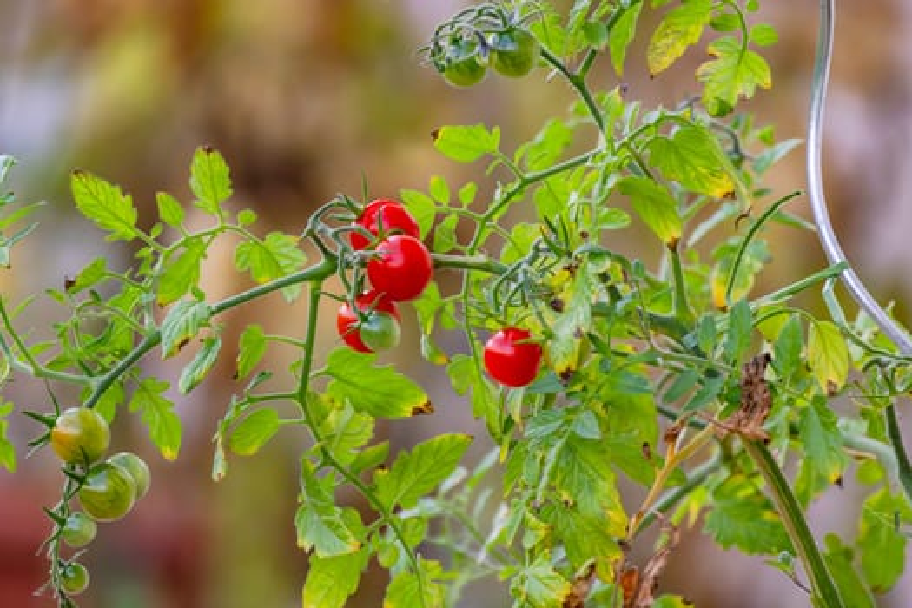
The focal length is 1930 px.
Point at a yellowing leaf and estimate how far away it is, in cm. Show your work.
Pixel: (827, 355)
Edges: (820, 322), (834, 389)
Size in the image = sqrt((834 - 820)^2 + (389 - 322)^2) = 68 px
True size: about 2.8 cm
Depth = focal length * true size / size in the image = 1930 * 2.8 / 68 = 79.5 cm
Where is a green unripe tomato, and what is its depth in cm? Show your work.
Pixel: (80, 436)
Edges: (51, 442), (110, 431)
Size in the image = sqrt((110 - 51)^2 + (442 - 431)^2) = 60 px
True size: about 2.2 cm
Depth = focal length * true size / size in the image = 1930 * 2.2 / 60 = 70.8 cm
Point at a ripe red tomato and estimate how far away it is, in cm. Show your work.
Pixel: (383, 221)
Edges: (350, 233), (410, 214)
Size in the image = sqrt((410 - 350)^2 + (233 - 214)^2) = 63 px
True size: about 2.5 cm
Depth = focal length * true size / size in the image = 1930 * 2.5 / 63 = 76.6 cm
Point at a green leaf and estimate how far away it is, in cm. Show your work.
Pixel: (372, 386)
Edges: (327, 365), (431, 410)
Size in the image = sqrt((431 - 327)^2 + (410 - 365)^2) = 113 px
True size: about 4.5 cm
Depth = focal length * true size / size in the image = 1930 * 4.5 / 113 = 76.9 cm
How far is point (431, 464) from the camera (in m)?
0.803
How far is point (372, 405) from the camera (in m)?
0.765
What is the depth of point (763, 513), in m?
0.872
